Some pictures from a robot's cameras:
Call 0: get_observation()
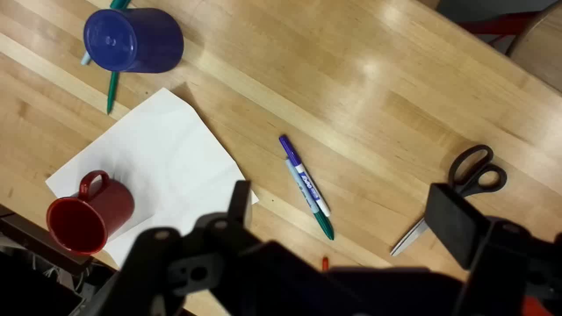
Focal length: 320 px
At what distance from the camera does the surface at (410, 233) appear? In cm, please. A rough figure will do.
46 cm.
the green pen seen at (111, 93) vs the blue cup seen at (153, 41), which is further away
The green pen.
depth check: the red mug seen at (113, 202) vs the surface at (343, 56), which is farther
The red mug seen at (113, 202).
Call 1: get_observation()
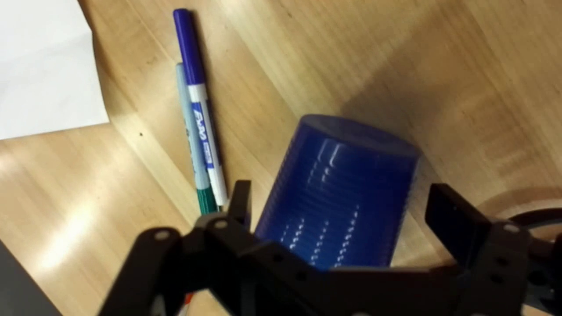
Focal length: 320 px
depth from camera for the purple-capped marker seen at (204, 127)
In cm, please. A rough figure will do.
22 cm.
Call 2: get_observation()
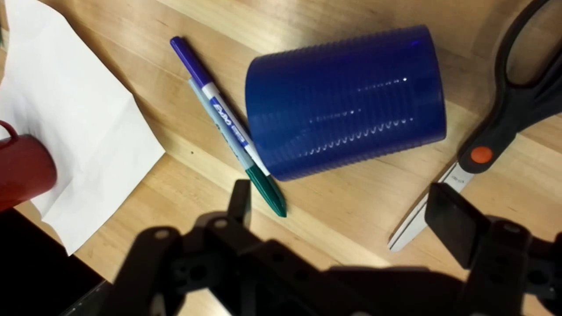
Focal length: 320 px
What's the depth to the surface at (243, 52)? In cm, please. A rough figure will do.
25 cm.
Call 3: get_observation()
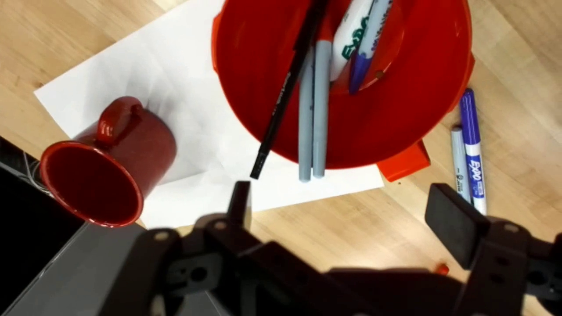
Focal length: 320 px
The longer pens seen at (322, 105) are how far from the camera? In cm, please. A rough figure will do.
21 cm.
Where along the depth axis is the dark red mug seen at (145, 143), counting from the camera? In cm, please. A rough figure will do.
28 cm.
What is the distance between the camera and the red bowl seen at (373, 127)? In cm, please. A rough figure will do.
23 cm.
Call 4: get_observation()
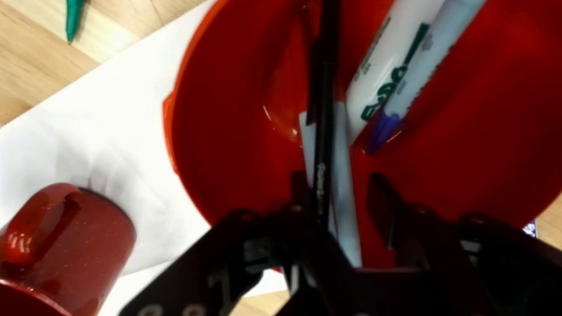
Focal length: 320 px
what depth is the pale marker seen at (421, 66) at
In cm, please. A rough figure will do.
12 cm.
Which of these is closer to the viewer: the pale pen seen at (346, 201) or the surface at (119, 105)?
The pale pen seen at (346, 201).
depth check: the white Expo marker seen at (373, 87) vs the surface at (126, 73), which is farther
The surface at (126, 73).
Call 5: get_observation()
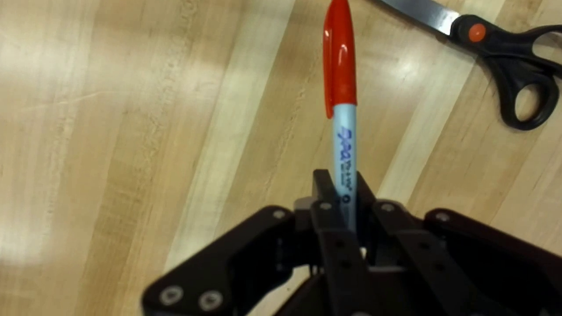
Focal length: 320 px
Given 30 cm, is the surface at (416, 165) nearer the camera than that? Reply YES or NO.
YES.
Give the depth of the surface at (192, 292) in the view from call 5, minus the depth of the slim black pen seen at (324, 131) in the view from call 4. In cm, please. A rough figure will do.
-6 cm.
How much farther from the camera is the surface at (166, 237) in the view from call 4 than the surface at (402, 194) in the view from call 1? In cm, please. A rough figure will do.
10 cm.
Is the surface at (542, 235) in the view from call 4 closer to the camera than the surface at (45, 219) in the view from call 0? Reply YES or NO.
YES.
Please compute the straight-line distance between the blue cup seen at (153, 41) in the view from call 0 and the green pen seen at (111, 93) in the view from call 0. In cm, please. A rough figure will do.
14 cm.
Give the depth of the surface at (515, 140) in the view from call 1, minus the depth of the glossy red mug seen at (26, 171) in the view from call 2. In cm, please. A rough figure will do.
-21 cm.
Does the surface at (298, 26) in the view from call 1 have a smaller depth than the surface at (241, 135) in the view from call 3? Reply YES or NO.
YES.
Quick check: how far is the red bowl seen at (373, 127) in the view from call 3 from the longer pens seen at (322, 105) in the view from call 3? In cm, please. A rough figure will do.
4 cm.
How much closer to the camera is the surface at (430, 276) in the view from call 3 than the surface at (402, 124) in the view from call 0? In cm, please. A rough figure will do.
32 cm.
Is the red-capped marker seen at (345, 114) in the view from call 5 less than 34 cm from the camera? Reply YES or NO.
YES.
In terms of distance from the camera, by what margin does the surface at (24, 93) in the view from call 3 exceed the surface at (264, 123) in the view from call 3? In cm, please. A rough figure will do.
11 cm.
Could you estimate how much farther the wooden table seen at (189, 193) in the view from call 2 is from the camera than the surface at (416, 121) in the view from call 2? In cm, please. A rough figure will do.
17 cm.
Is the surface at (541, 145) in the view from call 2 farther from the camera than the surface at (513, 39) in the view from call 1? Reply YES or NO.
YES.
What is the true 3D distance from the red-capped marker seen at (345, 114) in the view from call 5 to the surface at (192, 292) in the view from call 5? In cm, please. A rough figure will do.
9 cm.
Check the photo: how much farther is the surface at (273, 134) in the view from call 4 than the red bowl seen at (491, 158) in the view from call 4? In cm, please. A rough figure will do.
4 cm.
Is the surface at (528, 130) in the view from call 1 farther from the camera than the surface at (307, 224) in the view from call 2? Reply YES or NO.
NO.
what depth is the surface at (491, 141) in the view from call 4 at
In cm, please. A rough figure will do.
14 cm.
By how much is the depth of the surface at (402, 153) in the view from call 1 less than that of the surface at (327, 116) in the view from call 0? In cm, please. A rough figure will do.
28 cm.
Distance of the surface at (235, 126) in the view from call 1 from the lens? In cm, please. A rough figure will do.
22 cm.
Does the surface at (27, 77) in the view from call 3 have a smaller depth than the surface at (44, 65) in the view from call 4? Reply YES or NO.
NO.
